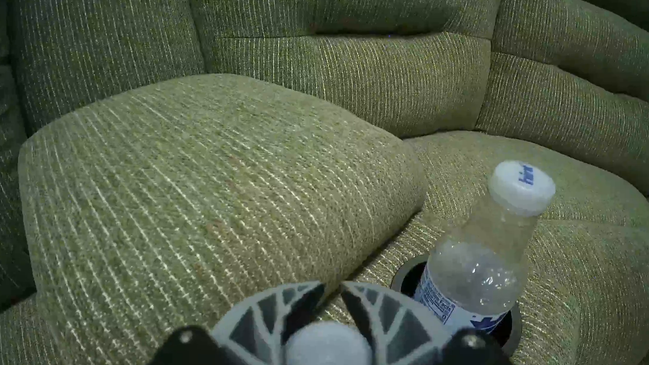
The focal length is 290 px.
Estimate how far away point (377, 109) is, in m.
0.543
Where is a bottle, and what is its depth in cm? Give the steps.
Location: (472, 282)
Endpoints: (462, 224), (527, 275)
Span in pixels = √((527 - 462)² + (275 - 224)²) = 83 px
Physical span ≈ 5.2 cm
Distance = focal length × physical span / span in pixels = 290 × 5.2 / 83 = 18.2 cm
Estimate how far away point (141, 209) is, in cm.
15.6
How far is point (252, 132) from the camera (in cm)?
23.1
